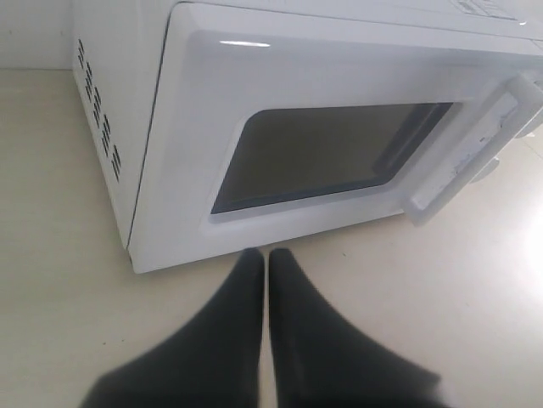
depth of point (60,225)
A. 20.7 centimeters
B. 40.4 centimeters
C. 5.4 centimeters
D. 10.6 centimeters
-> B.
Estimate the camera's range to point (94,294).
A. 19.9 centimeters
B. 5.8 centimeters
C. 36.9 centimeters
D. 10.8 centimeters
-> C.
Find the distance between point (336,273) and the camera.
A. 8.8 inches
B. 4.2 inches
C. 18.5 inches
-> C.
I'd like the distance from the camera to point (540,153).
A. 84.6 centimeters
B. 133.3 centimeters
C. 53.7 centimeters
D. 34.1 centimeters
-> A.
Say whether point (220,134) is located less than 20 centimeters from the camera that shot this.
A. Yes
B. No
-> B.
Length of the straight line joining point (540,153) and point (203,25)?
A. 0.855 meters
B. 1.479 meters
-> A.
